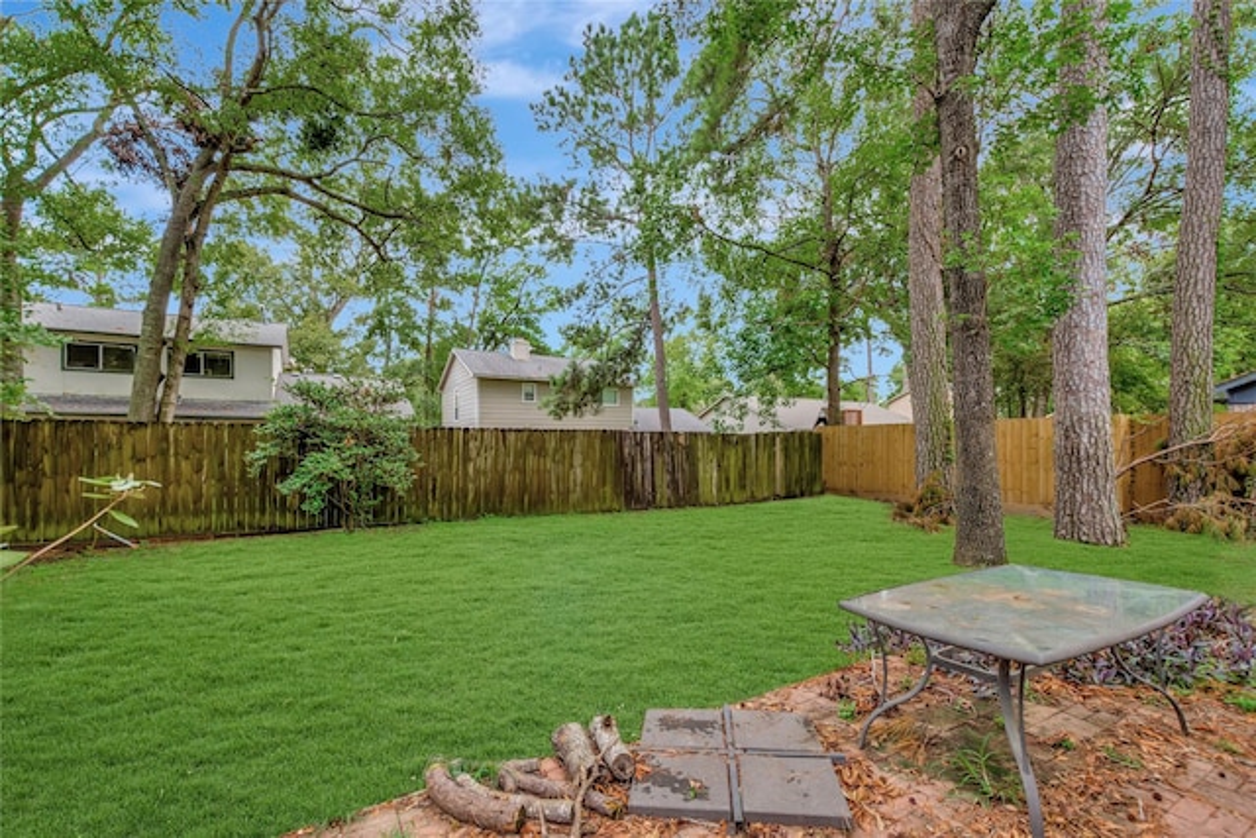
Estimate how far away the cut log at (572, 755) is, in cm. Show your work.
Endpoints: (562, 723), (590, 777)
True size ≈ 20.4 cm
Size in pixels = √((590 - 562)² + (777 - 723)²) = 61 px
Focal length ≈ 570 px
Depth = focal length × true size / size in pixels = 570 × 20.4 / 61 = 190.6 cm
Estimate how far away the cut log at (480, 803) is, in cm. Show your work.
Endpoints: (423, 776), (521, 826)
True size ≈ 32.1 cm
Size in pixels = √((521 - 423)² + (826 - 776)²) = 110 px
Depth = focal length × true size / size in pixels = 570 × 32.1 / 110 = 166.3 cm
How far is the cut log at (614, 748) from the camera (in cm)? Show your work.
Endpoints: (596, 715), (630, 782)
True size ≈ 24.6 cm
Size in pixels = √((630 - 596)² + (782 - 715)²) = 75 px
Depth = focal length × true size / size in pixels = 570 × 24.6 / 75 = 187.0 cm
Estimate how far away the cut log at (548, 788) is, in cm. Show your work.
Endpoints: (497, 773), (621, 804)
True size ≈ 39.6 cm
Size in pixels = √((621 - 497)² + (804 - 773)²) = 128 px
Depth = focal length × true size / size in pixels = 570 × 39.6 / 128 = 176.3 cm
